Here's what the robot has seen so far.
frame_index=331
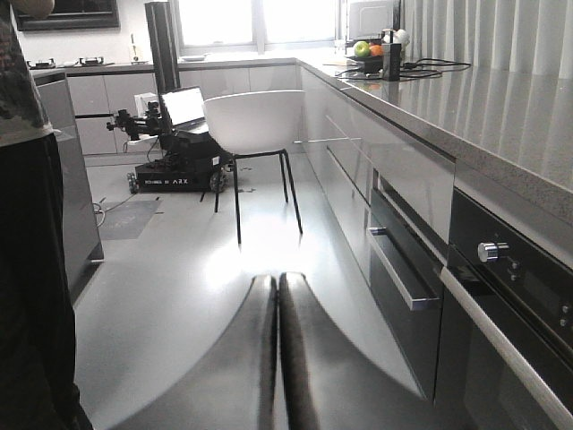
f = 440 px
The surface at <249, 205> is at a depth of 2.95 m.
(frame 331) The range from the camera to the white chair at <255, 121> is 2.29 m.
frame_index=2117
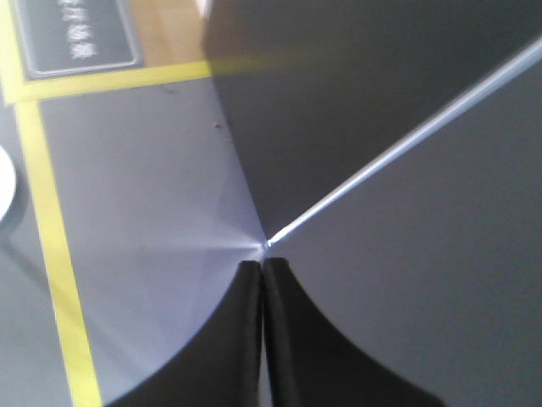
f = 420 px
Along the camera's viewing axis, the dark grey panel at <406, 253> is 0.55 m out.
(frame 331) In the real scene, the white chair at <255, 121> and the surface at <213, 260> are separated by 0.74 m, point to point.
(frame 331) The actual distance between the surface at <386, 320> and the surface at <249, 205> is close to 1.57 m.
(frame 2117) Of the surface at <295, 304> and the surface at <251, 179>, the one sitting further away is the surface at <251, 179>.
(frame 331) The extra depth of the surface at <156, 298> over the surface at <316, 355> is 1.85 m.
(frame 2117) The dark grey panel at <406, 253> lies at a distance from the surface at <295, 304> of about 0.50 m.
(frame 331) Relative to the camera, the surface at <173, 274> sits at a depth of 2.12 m.
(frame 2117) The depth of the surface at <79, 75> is 1.26 m.
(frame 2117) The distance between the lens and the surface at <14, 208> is 1.07 m.
